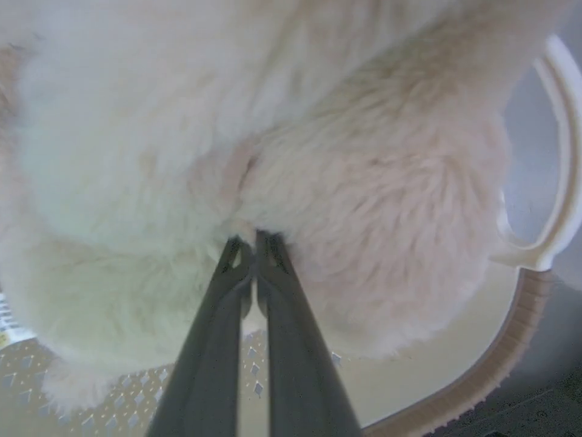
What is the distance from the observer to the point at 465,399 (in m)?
0.144

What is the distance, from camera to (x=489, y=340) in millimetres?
155

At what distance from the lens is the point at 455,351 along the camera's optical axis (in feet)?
0.523

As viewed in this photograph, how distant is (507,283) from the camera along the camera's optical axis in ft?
0.518

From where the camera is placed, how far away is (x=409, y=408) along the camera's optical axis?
14.6 centimetres

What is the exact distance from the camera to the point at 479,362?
15.2 cm

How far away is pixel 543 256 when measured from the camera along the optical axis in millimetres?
143

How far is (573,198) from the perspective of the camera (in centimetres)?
12.9

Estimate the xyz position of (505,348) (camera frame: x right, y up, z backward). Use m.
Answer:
(0.102, -0.062, -0.150)

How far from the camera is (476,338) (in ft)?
0.520
